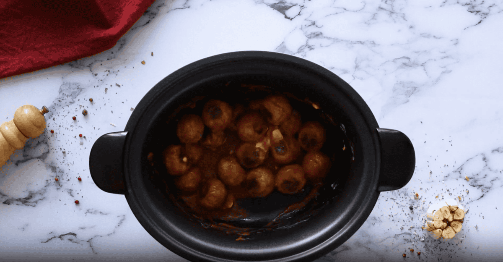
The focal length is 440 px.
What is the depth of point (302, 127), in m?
0.56
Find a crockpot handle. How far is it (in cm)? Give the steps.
Location: (395, 159)
Edges: (395, 130), (395, 189)
Span in pixels = 189 - 130 = 59 px
True span ≈ 6.5 cm
Depth = focal length * true span / span in pixels = 440 * 6.5 / 59 = 48.5 cm
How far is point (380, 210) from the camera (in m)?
0.63
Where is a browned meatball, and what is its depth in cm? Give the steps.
Location: (251, 127)
Edges: (239, 135), (263, 120)
Span in pixels = sqrt((263 - 239)^2 + (135 - 120)^2) = 28 px
True span ≈ 3.7 cm
Depth = focal length * true span / span in pixels = 440 * 3.7 / 28 = 58.1 cm
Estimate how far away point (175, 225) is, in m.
0.49
